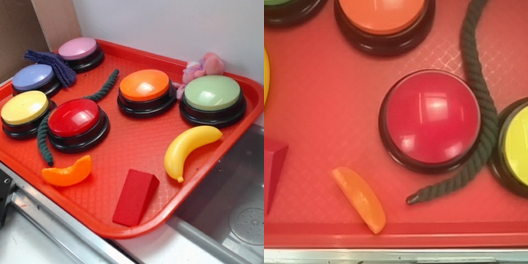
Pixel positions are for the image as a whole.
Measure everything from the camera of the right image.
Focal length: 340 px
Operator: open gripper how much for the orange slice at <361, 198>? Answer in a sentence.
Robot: The orange slice at <361, 198> has a width of 2.0 cm.
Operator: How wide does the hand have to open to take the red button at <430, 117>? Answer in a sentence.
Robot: The true width of the red button at <430, 117> is 7.8 cm.
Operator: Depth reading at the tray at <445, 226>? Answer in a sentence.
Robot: The camera is separated from the tray at <445, 226> by 28.6 cm.
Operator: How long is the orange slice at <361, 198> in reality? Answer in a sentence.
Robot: At its longest, the orange slice at <361, 198> measures roughly 6.0 cm.
